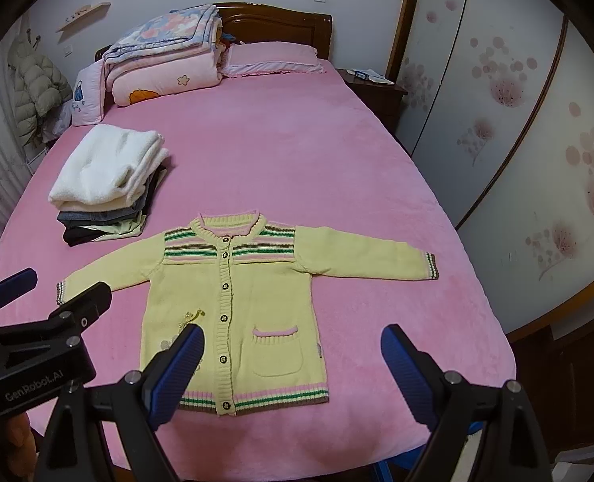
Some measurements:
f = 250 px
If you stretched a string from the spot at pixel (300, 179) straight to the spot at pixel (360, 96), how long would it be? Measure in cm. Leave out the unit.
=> 127
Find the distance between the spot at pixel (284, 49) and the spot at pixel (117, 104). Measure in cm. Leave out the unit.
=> 108
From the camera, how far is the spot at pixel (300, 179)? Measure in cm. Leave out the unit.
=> 64
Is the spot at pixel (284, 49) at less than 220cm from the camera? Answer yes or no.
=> Yes
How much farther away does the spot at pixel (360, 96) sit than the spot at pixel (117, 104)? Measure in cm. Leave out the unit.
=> 51
